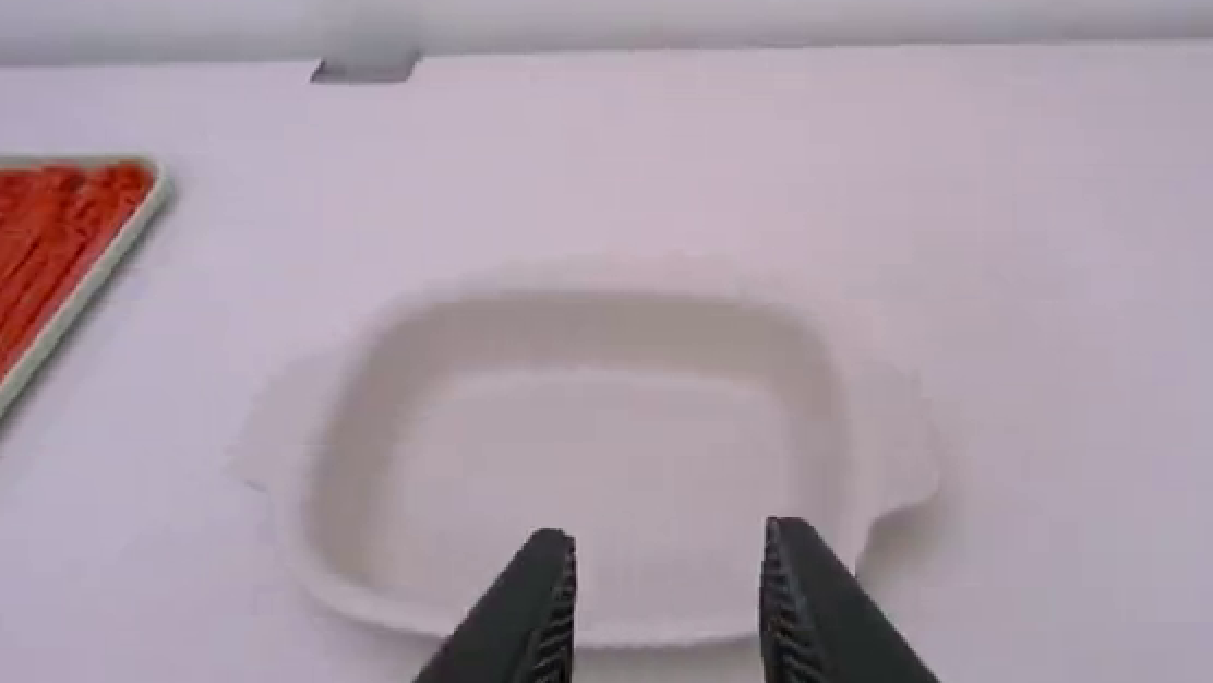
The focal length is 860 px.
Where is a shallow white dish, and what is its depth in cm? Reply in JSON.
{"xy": [646, 409], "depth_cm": 34.4}
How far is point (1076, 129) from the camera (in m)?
0.475
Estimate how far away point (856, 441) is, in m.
0.282
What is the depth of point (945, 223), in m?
0.423
